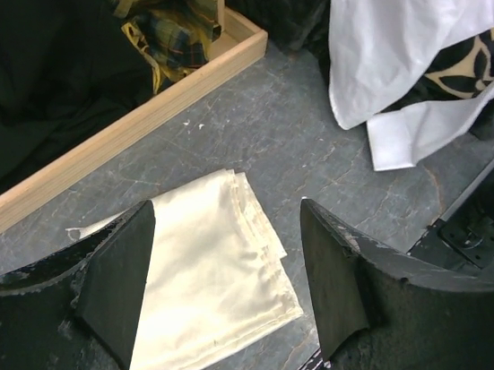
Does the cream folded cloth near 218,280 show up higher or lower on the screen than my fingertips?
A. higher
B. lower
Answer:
B
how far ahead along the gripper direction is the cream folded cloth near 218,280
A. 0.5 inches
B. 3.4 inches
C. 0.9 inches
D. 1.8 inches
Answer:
B
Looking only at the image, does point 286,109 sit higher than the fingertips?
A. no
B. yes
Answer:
B
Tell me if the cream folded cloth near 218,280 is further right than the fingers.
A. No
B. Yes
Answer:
A
